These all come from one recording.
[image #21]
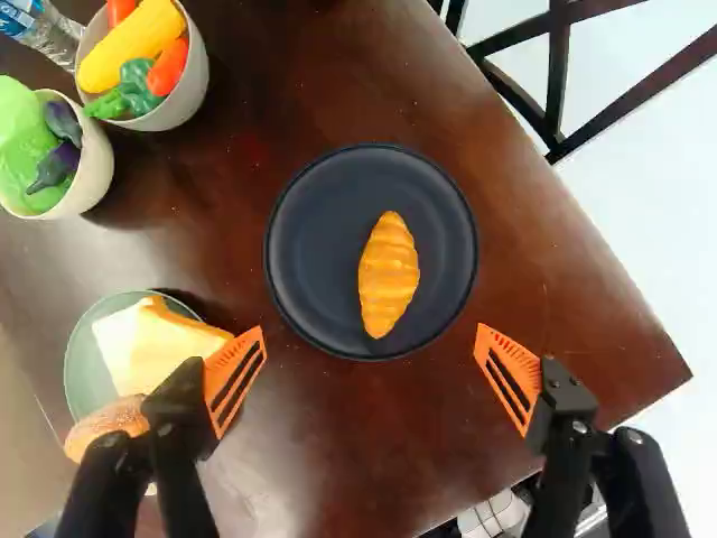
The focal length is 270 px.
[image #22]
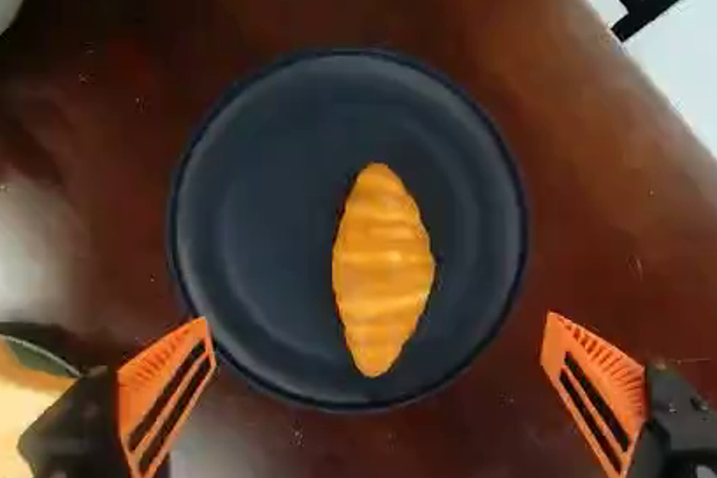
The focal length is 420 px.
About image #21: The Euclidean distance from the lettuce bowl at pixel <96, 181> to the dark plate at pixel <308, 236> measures 28.6 cm.
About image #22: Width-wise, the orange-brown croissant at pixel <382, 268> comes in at 6.9 cm.
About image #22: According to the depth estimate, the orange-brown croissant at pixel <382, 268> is 26.6 cm from the camera.
